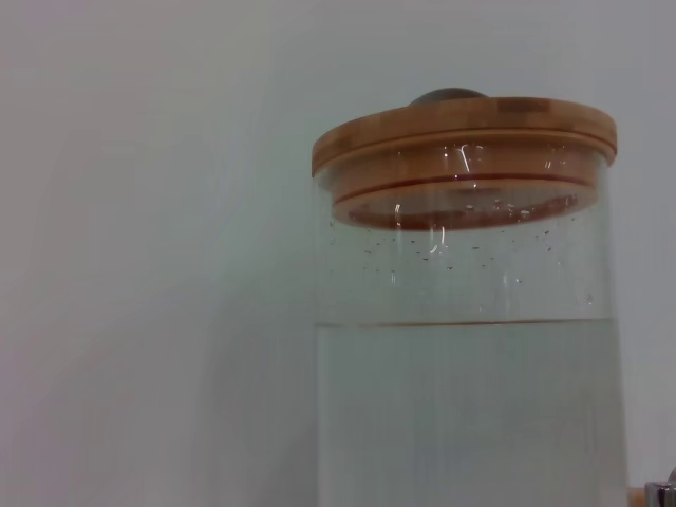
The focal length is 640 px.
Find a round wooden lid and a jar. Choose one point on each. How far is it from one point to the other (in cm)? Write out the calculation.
Round wooden lid: pixel (439, 116), depth ≈ 26.4 cm
Jar: pixel (468, 333), depth ≈ 27.9 cm
Difference in the image plane ≈ 9.2 cm
Depth difference = 27.9 − 26.4 = 1.5 cm
Straight-line distance = √(difference in the image plane² + depth difference²) = √(9.2² + 1.5²) = 9.3 cm
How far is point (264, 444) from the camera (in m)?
0.431
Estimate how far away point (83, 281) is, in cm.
42.1
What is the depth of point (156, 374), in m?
0.422
